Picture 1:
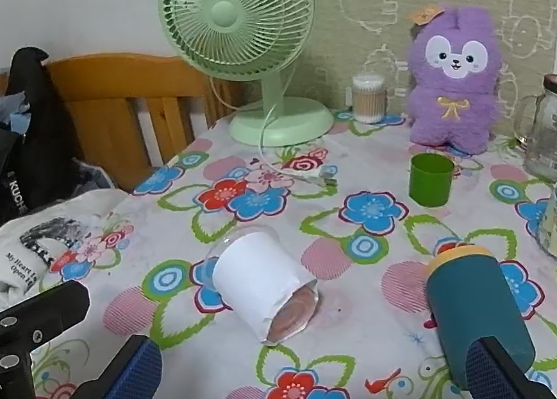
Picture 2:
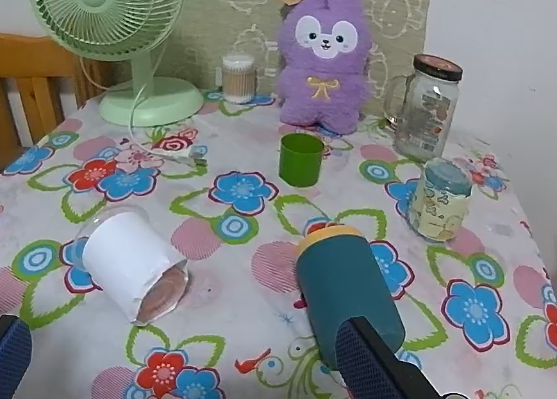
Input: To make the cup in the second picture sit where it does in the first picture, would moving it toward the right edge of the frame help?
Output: yes
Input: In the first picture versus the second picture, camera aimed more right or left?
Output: left
